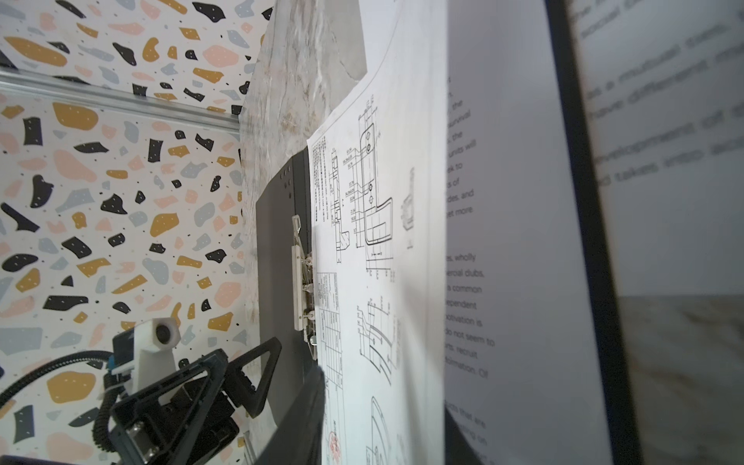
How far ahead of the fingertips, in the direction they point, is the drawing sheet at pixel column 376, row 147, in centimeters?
approximately 11.1 cm
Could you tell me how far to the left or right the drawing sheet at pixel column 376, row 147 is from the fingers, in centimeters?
right by 0.8 cm
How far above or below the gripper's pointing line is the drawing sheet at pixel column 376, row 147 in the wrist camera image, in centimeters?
up by 5.6 cm
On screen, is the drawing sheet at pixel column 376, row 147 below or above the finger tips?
above
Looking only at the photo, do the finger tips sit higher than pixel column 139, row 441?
yes
